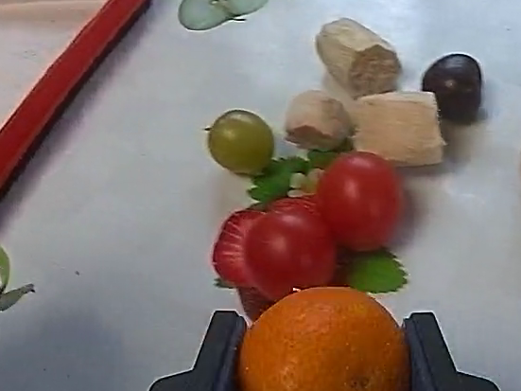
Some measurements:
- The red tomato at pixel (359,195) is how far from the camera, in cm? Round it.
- 20 cm.
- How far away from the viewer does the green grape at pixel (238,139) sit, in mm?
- 233 mm.
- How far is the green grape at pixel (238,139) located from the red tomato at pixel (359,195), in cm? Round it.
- 6 cm.
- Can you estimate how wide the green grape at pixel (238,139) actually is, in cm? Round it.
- 3 cm.
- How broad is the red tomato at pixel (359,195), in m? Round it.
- 0.03 m.
